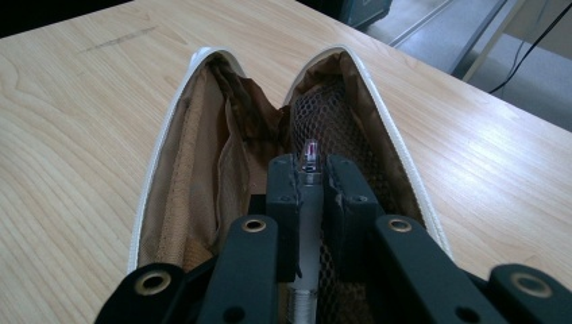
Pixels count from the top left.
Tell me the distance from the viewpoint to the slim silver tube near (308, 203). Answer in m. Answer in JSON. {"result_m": 0.094}
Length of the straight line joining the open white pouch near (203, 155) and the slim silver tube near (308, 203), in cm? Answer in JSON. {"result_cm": 5.9}
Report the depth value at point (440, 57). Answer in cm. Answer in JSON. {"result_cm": 163.8}
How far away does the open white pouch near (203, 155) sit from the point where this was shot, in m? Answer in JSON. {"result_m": 0.129}
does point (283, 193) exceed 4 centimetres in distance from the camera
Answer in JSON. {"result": true}
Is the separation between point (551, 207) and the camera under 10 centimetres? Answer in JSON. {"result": false}
